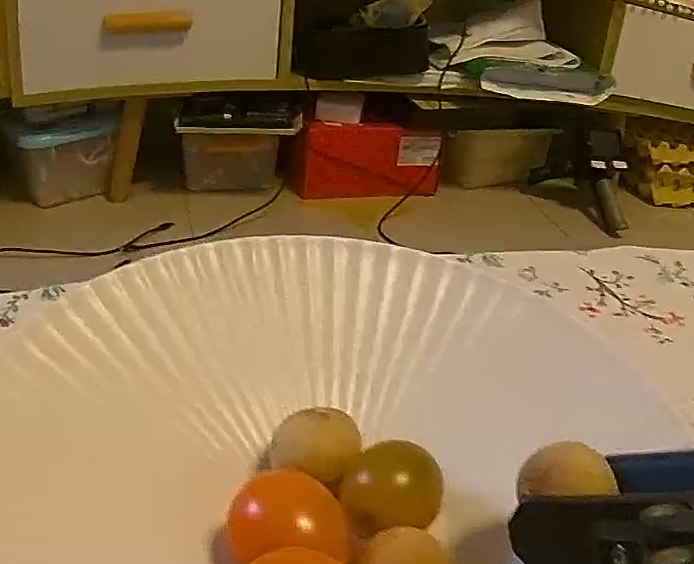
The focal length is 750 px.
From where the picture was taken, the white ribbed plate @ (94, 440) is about 19.7cm away.
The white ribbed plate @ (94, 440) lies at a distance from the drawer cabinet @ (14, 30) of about 89.6cm.
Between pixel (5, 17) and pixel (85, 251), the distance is 35.3cm.
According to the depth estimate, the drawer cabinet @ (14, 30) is 90.8cm from the camera.
